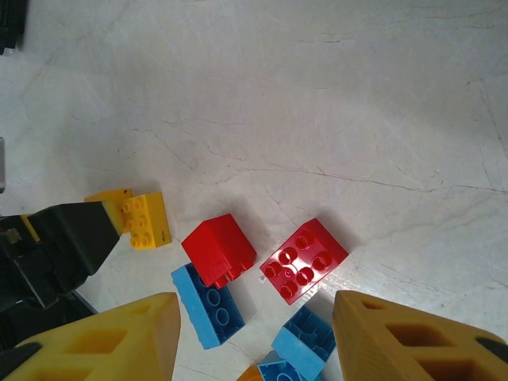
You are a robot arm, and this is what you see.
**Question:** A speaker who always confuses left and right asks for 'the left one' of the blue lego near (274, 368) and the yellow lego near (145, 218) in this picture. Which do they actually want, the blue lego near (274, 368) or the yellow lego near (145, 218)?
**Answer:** the blue lego

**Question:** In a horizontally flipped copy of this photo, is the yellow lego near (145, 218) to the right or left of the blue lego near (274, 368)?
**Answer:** right

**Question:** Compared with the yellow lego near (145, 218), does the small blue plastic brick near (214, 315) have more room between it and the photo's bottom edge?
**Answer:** no

